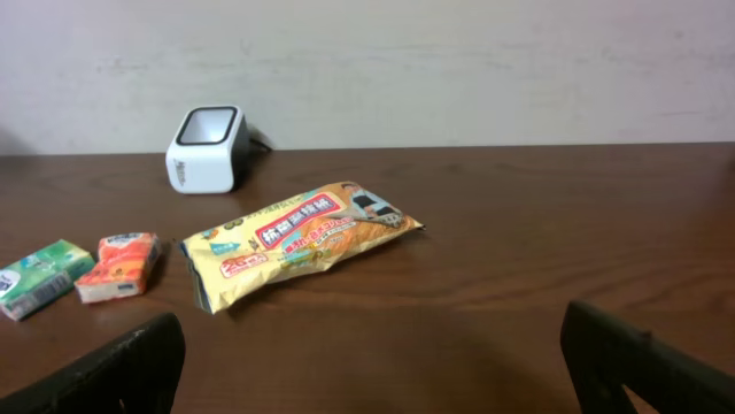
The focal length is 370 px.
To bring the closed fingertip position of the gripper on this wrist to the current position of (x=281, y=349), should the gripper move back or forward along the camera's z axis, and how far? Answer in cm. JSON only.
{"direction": "forward", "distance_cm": 19.1}

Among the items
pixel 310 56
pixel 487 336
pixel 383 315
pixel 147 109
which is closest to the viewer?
pixel 487 336

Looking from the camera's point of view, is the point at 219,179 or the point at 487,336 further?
the point at 219,179

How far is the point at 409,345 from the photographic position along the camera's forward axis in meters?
0.282

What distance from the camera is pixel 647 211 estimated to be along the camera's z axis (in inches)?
16.59

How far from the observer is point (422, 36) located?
516 millimetres

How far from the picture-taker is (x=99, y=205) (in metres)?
0.492

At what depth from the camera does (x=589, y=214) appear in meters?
0.422

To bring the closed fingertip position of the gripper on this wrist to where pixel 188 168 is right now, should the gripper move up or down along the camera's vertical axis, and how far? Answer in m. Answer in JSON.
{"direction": "up", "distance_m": 0.082}

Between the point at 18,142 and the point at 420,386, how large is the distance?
0.774 m

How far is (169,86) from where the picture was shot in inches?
22.40

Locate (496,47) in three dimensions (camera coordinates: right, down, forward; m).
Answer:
(0.186, -0.221, 0.520)

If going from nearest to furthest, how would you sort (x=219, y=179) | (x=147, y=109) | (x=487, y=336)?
(x=487, y=336) < (x=219, y=179) < (x=147, y=109)

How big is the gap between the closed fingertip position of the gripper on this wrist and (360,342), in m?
0.205

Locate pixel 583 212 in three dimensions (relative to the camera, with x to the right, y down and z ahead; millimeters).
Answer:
(252, 8, 425)

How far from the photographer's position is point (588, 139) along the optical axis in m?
0.585

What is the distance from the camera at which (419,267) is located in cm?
35.7

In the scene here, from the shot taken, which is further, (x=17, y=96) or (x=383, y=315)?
(x=17, y=96)

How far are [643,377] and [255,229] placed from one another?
326mm

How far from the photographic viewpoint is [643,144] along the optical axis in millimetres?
579

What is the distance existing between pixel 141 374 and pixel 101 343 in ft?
0.940

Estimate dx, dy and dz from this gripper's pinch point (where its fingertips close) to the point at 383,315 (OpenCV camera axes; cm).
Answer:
(1.6, 5.6, 21.4)

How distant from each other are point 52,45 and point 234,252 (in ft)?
1.608

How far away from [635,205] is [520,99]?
21.8cm

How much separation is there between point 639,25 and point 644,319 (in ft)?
1.370

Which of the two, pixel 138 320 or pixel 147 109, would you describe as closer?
pixel 138 320

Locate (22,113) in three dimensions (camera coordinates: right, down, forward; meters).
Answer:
(-0.561, -0.151, 0.606)
